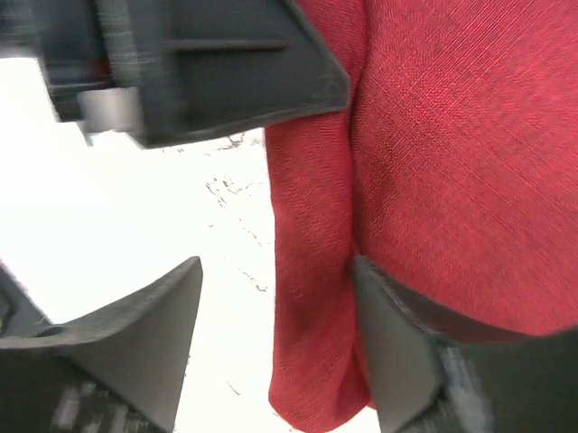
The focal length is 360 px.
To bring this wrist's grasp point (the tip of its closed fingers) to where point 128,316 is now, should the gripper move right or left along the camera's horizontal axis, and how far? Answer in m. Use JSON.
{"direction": "left", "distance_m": 0.034}

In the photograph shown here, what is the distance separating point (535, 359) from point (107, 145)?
9.14 inches

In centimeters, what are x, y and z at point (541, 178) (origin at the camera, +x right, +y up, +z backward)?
(10.2, 1.6, -14.3)

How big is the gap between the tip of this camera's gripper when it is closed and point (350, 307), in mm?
41

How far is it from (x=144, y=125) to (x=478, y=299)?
0.509ft

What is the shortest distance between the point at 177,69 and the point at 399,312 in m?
0.085

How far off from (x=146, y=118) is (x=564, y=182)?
0.508 ft

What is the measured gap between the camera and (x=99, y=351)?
7.0 cm

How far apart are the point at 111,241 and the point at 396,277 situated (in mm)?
180

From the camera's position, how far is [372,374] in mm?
117

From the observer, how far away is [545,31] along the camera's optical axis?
13.1 cm

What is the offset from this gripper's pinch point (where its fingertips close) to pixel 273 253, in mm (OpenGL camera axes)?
(-4, 0, -45)

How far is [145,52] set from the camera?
8.0 centimetres

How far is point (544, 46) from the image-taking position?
133 mm

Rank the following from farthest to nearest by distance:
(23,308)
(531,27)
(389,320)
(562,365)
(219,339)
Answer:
(23,308) > (219,339) > (531,27) > (389,320) > (562,365)

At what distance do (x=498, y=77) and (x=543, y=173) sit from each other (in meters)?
0.043

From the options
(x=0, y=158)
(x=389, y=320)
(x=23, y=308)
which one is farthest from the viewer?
(x=23, y=308)

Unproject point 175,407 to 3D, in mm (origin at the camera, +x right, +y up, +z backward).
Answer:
(-38, -61, -114)

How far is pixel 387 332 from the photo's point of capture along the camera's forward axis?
0.098 meters

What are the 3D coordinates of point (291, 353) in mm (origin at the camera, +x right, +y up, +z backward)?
(0, -61, -159)

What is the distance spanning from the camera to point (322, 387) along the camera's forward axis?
0.161 metres

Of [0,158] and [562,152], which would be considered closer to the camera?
[562,152]

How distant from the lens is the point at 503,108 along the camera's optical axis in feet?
0.464

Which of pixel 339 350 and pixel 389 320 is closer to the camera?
pixel 389 320

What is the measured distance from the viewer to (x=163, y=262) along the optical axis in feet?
0.728

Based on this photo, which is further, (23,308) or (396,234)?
(23,308)

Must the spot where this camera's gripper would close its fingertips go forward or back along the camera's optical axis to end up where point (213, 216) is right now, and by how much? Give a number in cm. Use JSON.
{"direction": "forward", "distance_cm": 5.2}
